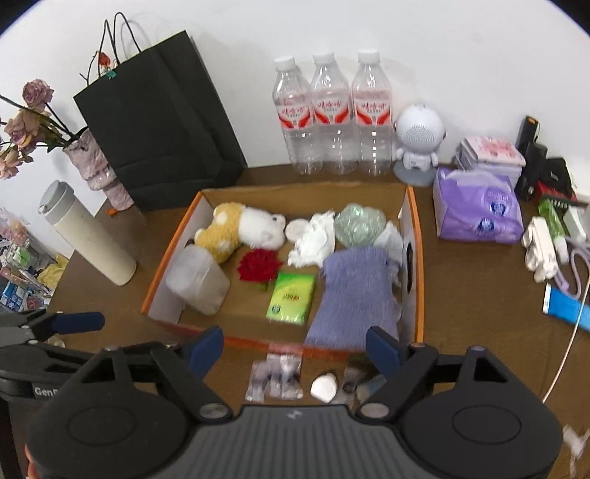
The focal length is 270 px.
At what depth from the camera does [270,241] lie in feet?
1.248

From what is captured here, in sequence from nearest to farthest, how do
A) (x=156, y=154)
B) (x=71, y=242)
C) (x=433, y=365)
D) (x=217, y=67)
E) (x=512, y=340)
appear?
(x=433, y=365)
(x=512, y=340)
(x=71, y=242)
(x=217, y=67)
(x=156, y=154)

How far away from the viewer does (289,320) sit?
0.320 meters

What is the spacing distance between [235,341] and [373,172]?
14.46 inches

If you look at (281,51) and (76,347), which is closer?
(281,51)

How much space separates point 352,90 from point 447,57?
170 mm

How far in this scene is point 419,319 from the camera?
0.237 metres

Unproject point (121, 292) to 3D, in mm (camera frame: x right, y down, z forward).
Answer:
(-328, 50, 440)

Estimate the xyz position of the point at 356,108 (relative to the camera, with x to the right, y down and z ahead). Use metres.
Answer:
(0.092, -0.238, 0.362)

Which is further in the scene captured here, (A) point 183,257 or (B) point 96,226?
(B) point 96,226

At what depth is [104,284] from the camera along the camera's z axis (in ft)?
1.516

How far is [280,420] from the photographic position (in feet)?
0.172

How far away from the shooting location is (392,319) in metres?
0.262

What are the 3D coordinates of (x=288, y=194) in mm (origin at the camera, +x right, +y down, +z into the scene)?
(-11, -105, 398)

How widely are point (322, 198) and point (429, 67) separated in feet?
0.928

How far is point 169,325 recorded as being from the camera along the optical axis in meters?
0.305

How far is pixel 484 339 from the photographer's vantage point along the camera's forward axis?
0.270m

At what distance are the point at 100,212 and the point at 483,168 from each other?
90.6 cm

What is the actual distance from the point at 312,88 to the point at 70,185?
88.5 centimetres

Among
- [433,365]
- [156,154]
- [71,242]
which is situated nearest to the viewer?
[433,365]

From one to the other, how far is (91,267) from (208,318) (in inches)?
15.03

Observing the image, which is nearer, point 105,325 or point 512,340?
point 512,340

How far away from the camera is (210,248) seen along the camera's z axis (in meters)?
0.381
